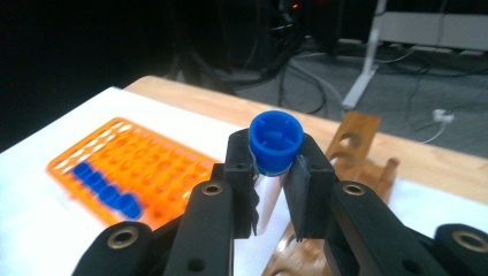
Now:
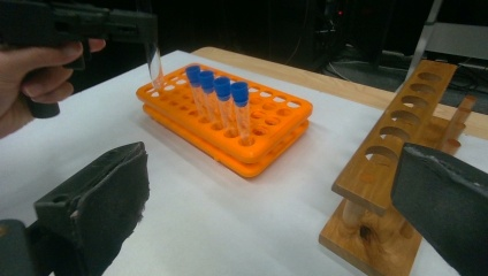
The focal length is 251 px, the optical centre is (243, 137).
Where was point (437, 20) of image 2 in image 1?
[386, 9]
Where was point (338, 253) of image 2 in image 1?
out of view
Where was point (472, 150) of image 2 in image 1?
[406, 199]
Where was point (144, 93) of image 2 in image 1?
[55, 169]
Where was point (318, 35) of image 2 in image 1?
[275, 32]
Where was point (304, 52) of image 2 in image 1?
[263, 51]
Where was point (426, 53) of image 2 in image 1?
[379, 42]
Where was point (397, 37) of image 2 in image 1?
[353, 25]
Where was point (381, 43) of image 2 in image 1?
[336, 34]
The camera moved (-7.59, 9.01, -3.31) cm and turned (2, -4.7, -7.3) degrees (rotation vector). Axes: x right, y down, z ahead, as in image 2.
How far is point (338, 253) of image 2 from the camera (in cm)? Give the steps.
Same point in image 1: out of view, so can't triangulate
Depth ≈ 21.2 cm
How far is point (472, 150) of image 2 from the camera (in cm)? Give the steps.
Same point in image 1: (406, 199)
Lens distortion: small
Corrected for the turn = (406, 199) rotated by (-2, 4.7, 7.3) degrees = (428, 235)
Shift in y = 235 - 150 = 85 px
Pixels from centre = 235 - 137 = 98 px
Depth = (focal length * move down - pixels from centre * move ahead) / shift = (251 * 9.01 - 98 * (-3.31)) / 85 = (2261.51 - (-324.38)) / 85 = 2585.89 / 85 = 30.4 cm
